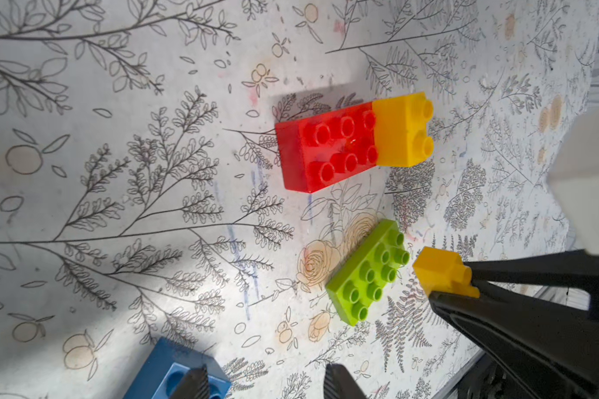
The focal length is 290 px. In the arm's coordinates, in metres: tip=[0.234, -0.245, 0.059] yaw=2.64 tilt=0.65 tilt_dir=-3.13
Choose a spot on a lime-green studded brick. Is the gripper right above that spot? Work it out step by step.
Lime-green studded brick: at (368, 270)
Spot straight below the gripper: (202, 312)
Error right in the picture: about 0.099 m
Error up in the picture: about 0.003 m
Picture right, in the arm's axes = (cos(yaw), sin(yaw)) = (cos(2.64), sin(2.64)) = (-0.877, 0.481)
Picture up, in the arm's axes = (-sin(yaw), cos(yaw)) = (-0.481, -0.877)
Move = error right * picture right + error up * picture up = 0.099 * (-0.877, 0.481) + 0.003 * (-0.481, -0.877) = (-0.088, 0.045) m
Goal = tip + move = (0.234, -0.245) + (-0.088, 0.045) = (0.146, -0.200) m
Length of the move = sqrt((-0.088)^2 + 0.045^2) = 0.099 m
Lined up (within 0.02 m)? 0.099 >= 0.02, so no
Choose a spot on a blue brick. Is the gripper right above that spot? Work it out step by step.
Blue brick: at (171, 359)
Spot straight below the gripper: (202, 312)
Error right in the picture: about -0.019 m
Error up in the picture: about -0.006 m
Picture right, in the arm's axes = (cos(yaw), sin(yaw)) = (cos(2.64), sin(2.64)) = (-0.877, 0.481)
Picture up, in the arm's axes = (-sin(yaw), cos(yaw)) = (-0.481, -0.877)
Move = error right * picture right + error up * picture up = -0.019 * (-0.877, 0.481) + (-0.006) * (-0.481, -0.877) = (0.020, -0.004) m
Goal = tip + move = (0.234, -0.245) + (0.020, -0.004) = (0.254, -0.249) m
Length of the move = sqrt(0.020^2 + (-0.004)^2) = 0.02040 m
Lined up (within 0.02 m)? 0.02040 >= 0.02, so no
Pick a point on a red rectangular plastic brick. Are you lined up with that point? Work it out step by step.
Red rectangular plastic brick: at (325, 145)
Spot straight below the gripper: (202, 312)
Error right in the picture: about 0.055 m
Error up in the picture: about 0.071 m
Picture right, in the arm's axes = (cos(yaw), sin(yaw)) = (cos(2.64), sin(2.64)) = (-0.877, 0.481)
Picture up, in the arm's axes = (-sin(yaw), cos(yaw)) = (-0.481, -0.877)
Move = error right * picture right + error up * picture up = 0.055 * (-0.877, 0.481) + 0.071 * (-0.481, -0.877) = (-0.082, -0.036) m
Goal = tip + move = (0.234, -0.245) + (-0.082, -0.036) = (0.152, -0.281) m
Length of the move = sqrt((-0.082)^2 + (-0.036)^2) = 0.090 m
Lined up (within 0.02 m)? 0.090 >= 0.02, so no
